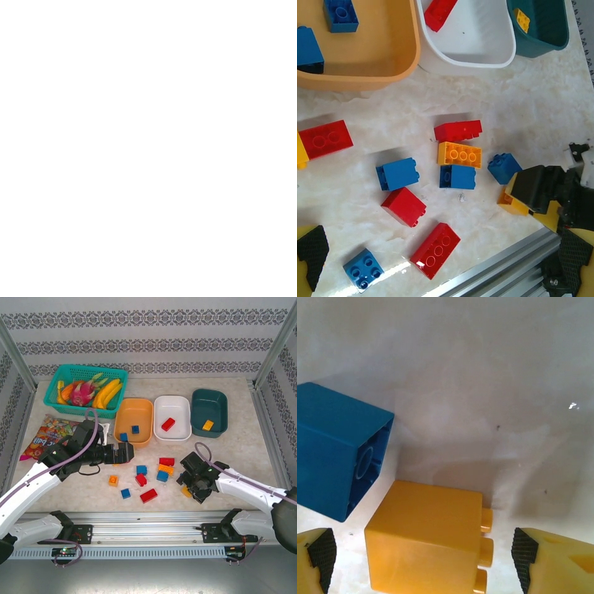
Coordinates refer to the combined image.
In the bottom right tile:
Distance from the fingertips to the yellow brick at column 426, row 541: 1.7 cm.
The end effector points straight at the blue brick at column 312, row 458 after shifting 3.4 cm to the left and 3.8 cm up.
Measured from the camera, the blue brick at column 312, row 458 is 7.2 cm away.
